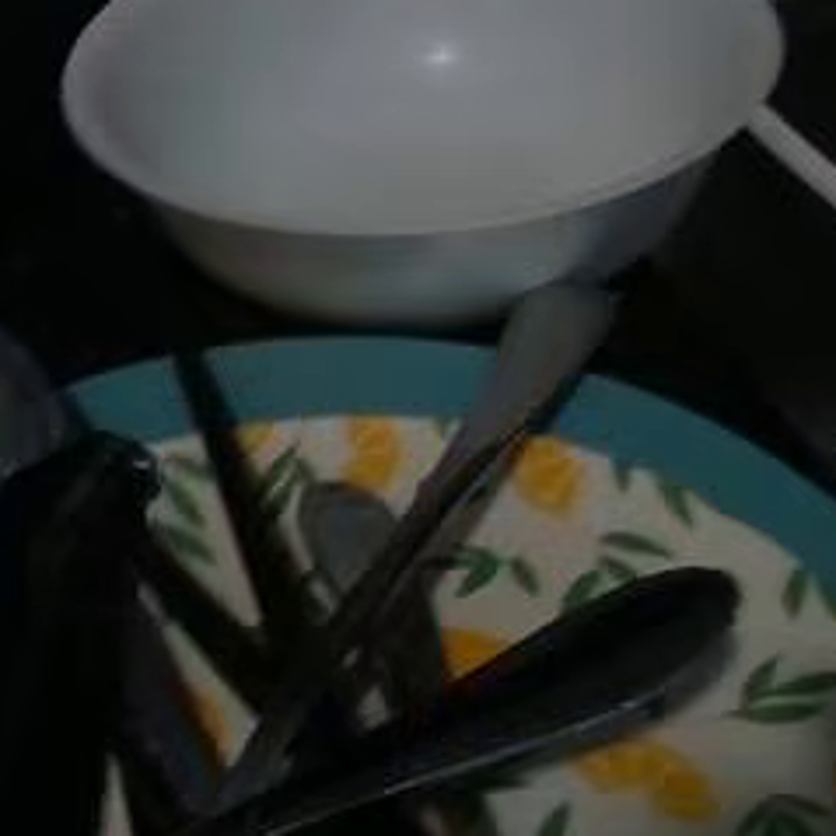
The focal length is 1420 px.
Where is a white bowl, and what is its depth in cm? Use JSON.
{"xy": [424, 99], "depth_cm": 37.6}
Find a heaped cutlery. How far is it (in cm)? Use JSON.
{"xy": [390, 729], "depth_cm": 20.0}
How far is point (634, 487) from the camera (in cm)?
25.5
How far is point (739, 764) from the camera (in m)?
0.212
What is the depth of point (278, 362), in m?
0.284
